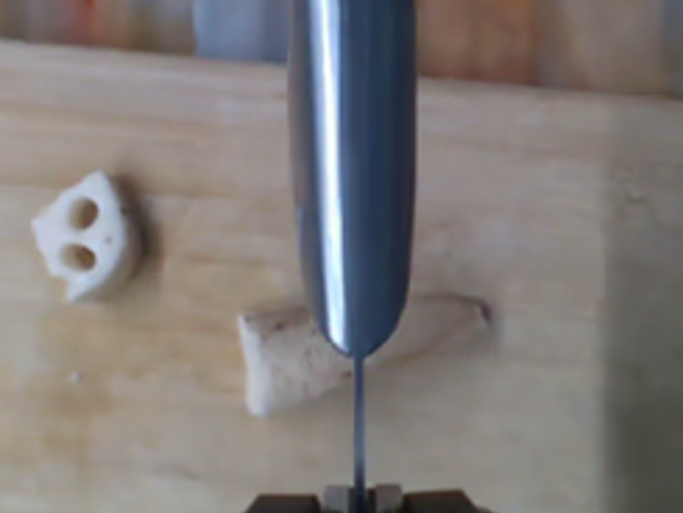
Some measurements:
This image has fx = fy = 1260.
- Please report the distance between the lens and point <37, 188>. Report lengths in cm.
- Approx. 36.2 cm
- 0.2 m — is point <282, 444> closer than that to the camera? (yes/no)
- No
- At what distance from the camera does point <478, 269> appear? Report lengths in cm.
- Approx. 36.0 cm
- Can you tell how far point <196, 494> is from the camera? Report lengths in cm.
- Approx. 36.5 cm
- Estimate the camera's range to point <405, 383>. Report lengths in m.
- Approx. 0.362 m
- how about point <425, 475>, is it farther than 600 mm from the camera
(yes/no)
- No
